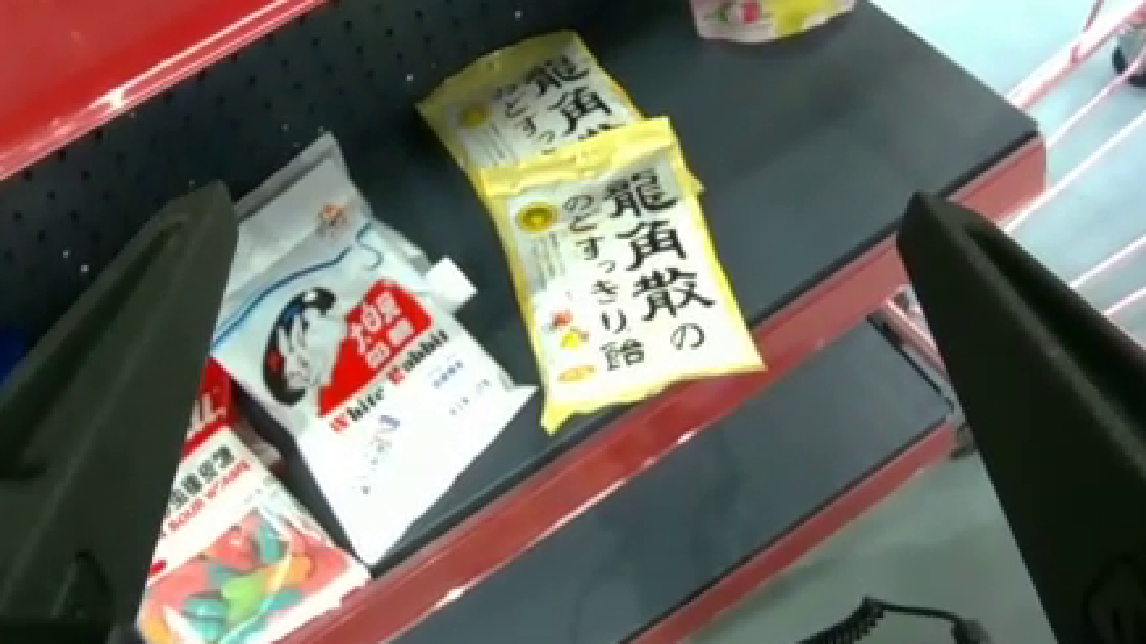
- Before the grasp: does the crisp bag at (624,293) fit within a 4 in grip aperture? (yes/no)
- No
